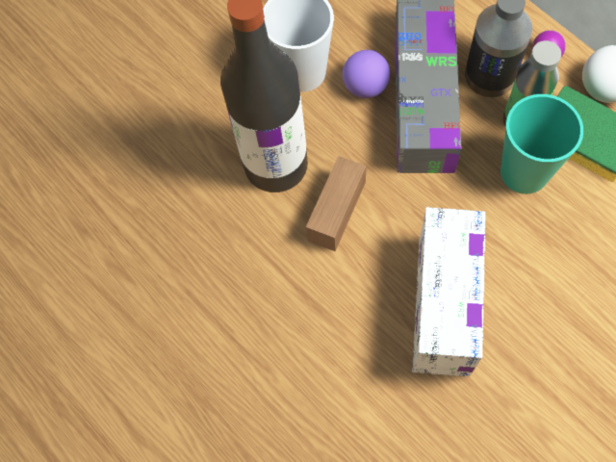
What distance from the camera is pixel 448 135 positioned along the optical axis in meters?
0.91

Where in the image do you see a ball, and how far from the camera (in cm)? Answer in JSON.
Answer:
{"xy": [366, 73], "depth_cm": 95.3}

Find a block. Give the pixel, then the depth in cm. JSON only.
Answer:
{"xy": [336, 203], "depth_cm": 90.4}

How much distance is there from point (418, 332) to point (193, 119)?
0.39 m

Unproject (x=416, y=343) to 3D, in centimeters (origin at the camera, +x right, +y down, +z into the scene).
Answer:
(11.2, 11.6, 84.4)

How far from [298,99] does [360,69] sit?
159mm

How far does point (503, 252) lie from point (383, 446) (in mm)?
255

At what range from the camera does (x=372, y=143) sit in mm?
978

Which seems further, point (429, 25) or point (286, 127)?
point (429, 25)

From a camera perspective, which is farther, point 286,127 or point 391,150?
point 391,150

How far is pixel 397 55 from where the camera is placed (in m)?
0.98

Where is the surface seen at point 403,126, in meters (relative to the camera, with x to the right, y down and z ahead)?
(0.107, -0.116, 0.912)

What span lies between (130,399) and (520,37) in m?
0.58

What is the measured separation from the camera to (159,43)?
1.04 metres

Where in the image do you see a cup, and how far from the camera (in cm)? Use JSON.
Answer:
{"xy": [301, 31], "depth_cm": 99.0}

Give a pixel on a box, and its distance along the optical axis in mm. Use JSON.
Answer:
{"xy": [449, 293], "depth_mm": 810}

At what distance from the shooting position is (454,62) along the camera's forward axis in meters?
0.94

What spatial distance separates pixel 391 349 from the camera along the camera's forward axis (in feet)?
2.90

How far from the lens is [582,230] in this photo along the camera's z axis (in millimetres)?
924

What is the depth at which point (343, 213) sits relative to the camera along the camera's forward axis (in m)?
0.90

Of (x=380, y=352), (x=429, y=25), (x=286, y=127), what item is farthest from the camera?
(x=429, y=25)
